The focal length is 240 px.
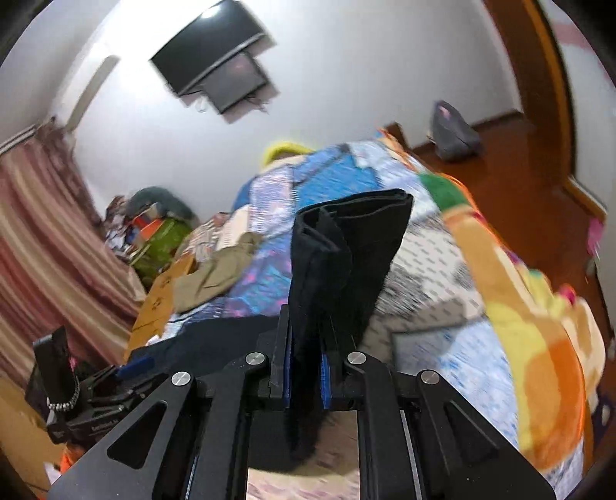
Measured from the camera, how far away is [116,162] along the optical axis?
1532mm

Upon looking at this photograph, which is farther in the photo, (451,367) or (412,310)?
(412,310)

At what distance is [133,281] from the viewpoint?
1604mm

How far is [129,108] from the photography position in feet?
4.115

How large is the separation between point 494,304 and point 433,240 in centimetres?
15.7

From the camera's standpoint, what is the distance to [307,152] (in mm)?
1567

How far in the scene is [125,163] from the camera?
1549 mm

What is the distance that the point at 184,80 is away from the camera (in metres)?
1.147

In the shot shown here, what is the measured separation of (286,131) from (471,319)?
1.599m

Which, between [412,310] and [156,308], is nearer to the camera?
[412,310]

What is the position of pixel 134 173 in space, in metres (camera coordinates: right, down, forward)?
(-1.438, -0.711, 1.616)

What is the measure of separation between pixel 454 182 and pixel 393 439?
51.4 centimetres

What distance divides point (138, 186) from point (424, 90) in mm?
2432

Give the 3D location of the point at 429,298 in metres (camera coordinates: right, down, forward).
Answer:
(0.178, 0.059, 0.292)

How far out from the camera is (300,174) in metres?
0.812

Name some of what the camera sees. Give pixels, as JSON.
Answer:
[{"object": "black pants", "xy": [346, 253]}]

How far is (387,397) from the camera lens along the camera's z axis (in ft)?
0.187

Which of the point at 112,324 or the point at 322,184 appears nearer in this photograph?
the point at 322,184
